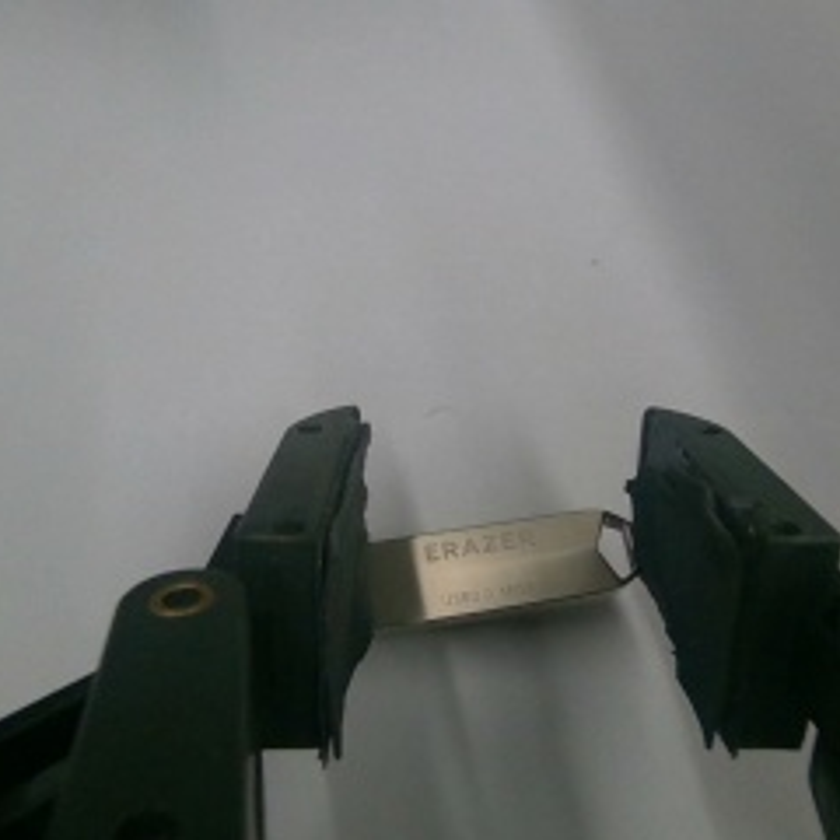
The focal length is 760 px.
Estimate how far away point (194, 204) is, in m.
0.143
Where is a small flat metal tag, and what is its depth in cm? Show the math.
Pixel: (502, 568)
Edge pixels: (493, 526), (506, 609)
Size in pixels = √((506 − 493)² + (609 − 526)²) = 84 px
Physical size ≈ 1.0 cm
Distance from the camera = focal length × physical size / size in pixels = 760 × 1.0 / 84 = 9.0 cm
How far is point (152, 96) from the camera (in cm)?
15.6
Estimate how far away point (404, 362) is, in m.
0.131
